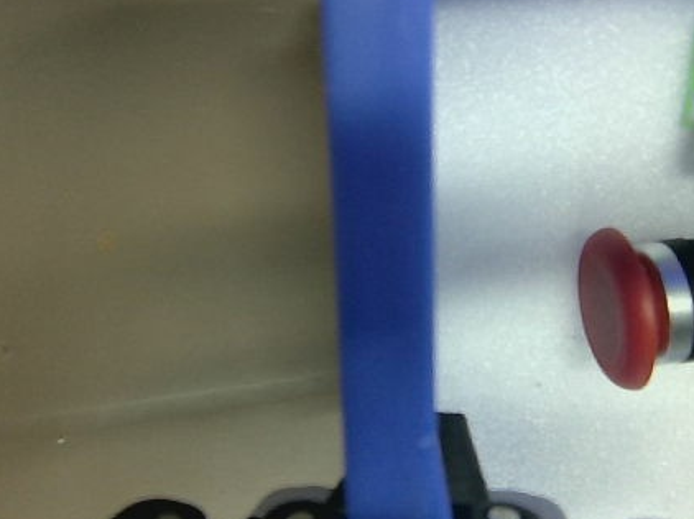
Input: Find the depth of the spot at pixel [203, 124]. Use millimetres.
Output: 279 millimetres or so.
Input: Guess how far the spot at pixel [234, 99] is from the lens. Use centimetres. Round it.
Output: Depth: 28 centimetres.
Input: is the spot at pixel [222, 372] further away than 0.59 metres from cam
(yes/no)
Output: No
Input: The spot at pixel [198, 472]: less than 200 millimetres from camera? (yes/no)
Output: No
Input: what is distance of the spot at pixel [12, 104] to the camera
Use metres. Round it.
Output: That's 0.27 metres.
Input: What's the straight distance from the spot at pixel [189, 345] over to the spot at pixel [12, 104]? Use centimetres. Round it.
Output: Estimated: 11 centimetres.
